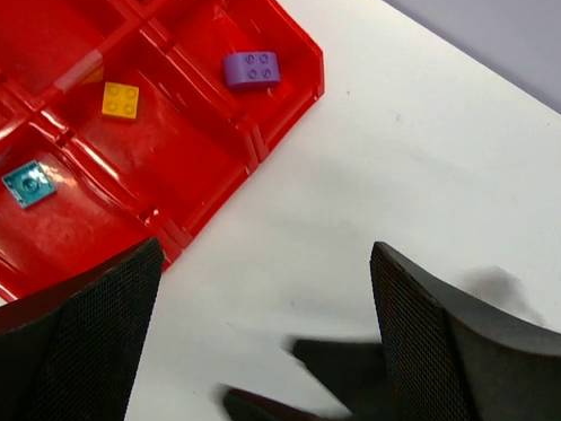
Q1. Which is nearer to the camera, would you say: point (199, 225) or point (58, 400)?
A1. Point (58, 400)

Q2. Work out how far point (427, 187) is from the camera's viewpoint.
A2. 596 millimetres

Q3. Please compute the straight-line distance between point (58, 400) and point (313, 305).
A3. 454 millimetres

Q4. Which would the camera see as farther away: point (313, 305) or point (45, 142)?
A4. Point (313, 305)

Q5. Point (255, 110) or point (456, 38), which one's closer?
A5. Point (255, 110)

Q6. how far between point (199, 225) and point (427, 187)
A6. 323 millimetres

Q7. Tell me the distance between point (456, 38) and point (255, 110).
A7. 348 millimetres

